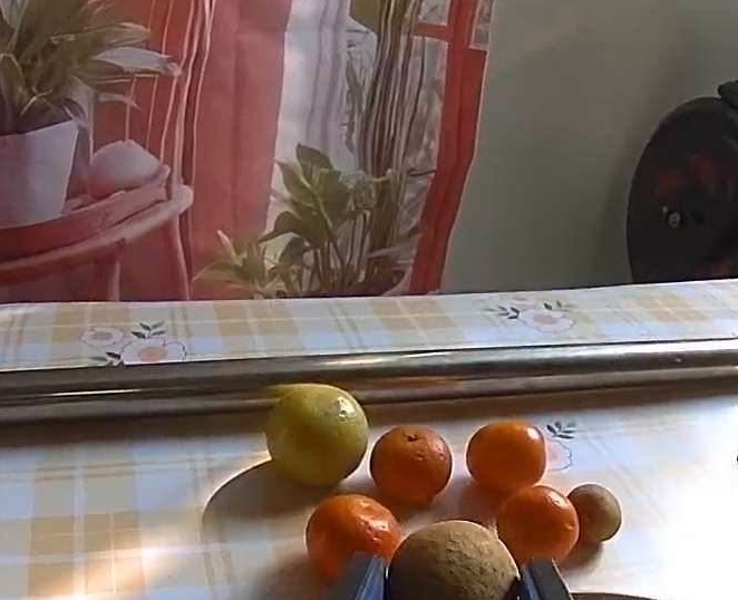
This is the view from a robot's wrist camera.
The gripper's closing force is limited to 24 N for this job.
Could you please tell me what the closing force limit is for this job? 24 N
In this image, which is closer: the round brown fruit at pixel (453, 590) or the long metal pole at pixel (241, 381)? the round brown fruit
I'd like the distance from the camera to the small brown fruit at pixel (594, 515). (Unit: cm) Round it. ~36cm
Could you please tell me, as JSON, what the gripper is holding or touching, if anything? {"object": "round brown fruit-like item", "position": "between the gripper's fingers"}
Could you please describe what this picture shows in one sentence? Several round orange, brown and yellow-green fruits sit on a plaid, floral-patterned tablecloth in front of a long metal bar, with a curtain printed with plants in the background.
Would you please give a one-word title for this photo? Fruits
